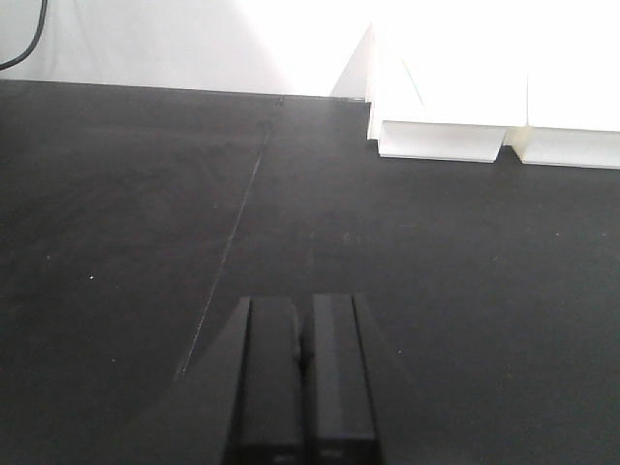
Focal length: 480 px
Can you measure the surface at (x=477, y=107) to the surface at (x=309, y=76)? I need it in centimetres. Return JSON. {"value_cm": 29.0}
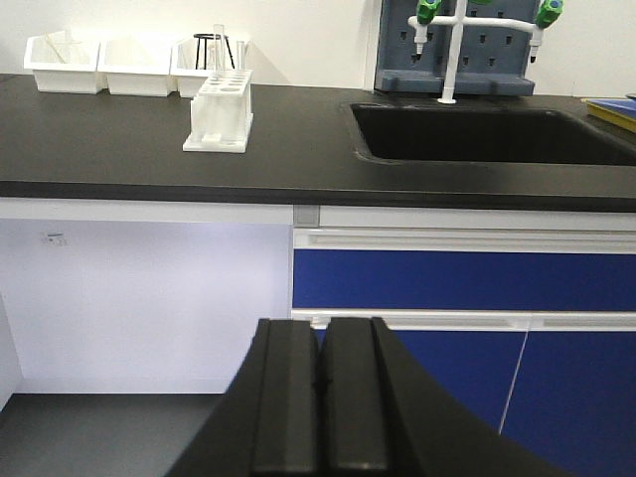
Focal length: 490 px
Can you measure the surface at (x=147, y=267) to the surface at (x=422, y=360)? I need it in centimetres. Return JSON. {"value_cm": 61.9}
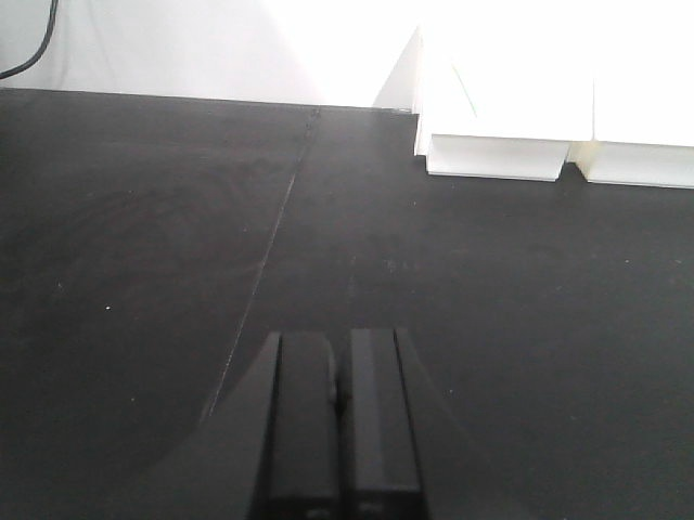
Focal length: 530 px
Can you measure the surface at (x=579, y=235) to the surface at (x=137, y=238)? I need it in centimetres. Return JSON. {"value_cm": 37.0}
